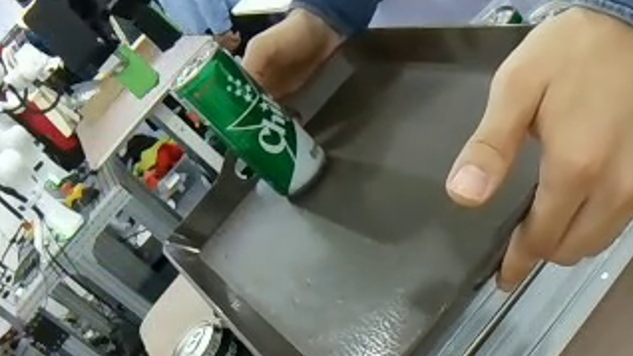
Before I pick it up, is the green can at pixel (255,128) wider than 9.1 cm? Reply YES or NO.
NO
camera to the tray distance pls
48.1 cm
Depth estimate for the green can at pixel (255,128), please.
54.1 cm
